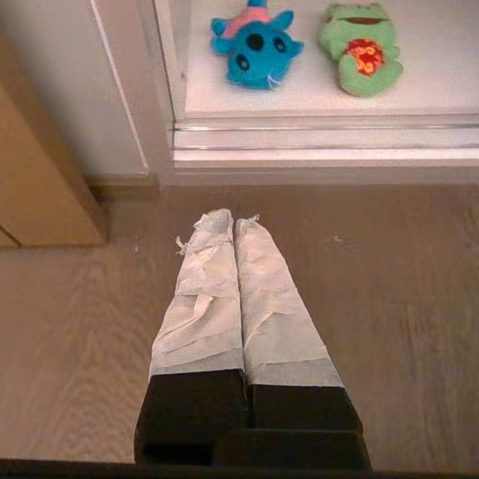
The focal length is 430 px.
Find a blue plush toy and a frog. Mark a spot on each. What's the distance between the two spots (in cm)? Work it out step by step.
Blue plush toy: at (251, 38), depth ~ 72.0 cm
Frog: at (357, 32), depth ~ 70.8 cm
Difference in the image plane ~ 17.4 cm
Depth difference = 72.0 - 70.8 = 1.2 cm
Straight-line distance = sqrt(difference in the image plane**2 + depth difference**2) = sqrt(17.4**2 + 1.2**2) = 17.4 cm
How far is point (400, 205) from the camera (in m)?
0.743
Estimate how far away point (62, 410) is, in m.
0.653
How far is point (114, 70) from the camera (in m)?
0.535
